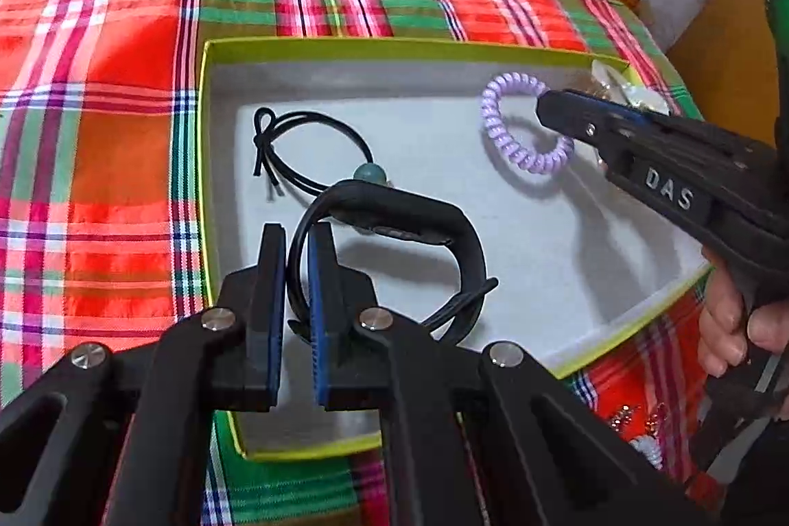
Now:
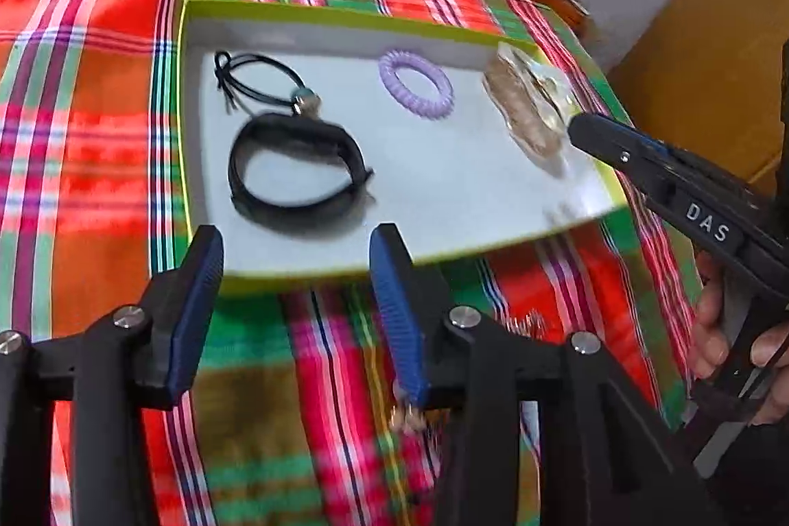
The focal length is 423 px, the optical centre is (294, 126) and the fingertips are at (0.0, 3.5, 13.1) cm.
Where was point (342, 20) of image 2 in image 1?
[406, 53]
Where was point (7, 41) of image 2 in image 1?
out of view
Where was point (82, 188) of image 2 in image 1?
[91, 309]
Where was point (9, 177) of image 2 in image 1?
[3, 295]
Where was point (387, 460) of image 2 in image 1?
out of view
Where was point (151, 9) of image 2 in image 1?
[167, 50]
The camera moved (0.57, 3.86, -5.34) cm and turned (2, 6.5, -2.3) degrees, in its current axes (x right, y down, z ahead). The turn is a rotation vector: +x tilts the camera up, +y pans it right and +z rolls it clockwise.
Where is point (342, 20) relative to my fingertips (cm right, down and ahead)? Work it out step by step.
Same point in image 1: (406, 53)
Lens distortion: small
Corrected for the turn = (406, 53) rotated by (-2, -6.5, 2.3) degrees = (358, 73)
Shift in y = 73 − 20 = 53 px
Pixels from centre = 73 − 126 = -53 px
Depth = (focal length × move down − pixels from centre × move ahead) ÷ shift = (423 × 3.86 − (-53) × (-5.34)) ÷ 53 = (1632.78 − 283.02) ÷ 53 = 1349.76 ÷ 53 = 25.5 cm
Right of the camera ≈ 2.9 cm
Down from the camera ≈ -6.6 cm
From the fingertips = (right, down, depth) − fingertips = (2.9, -6.6, 25.5) − (0.0, 3.5, 13.1) = (2.9, -10.1, 12.4) cm
Between the fingers? no
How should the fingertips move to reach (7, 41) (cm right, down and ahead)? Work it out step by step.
Same point in image 1: out of view, so can't triangulate
Depth by eye ≈ 19.7 cm
Right of the camera ≈ -16.3 cm
Down from the camera ≈ -4.9 cm
From the fingertips = (right, down, depth) − fingertips = (-16.3, -4.9, 19.7) − (0.0, 3.5, 13.1) = (-16.3, -8.4, 6.6) cm
Between the fingers? no
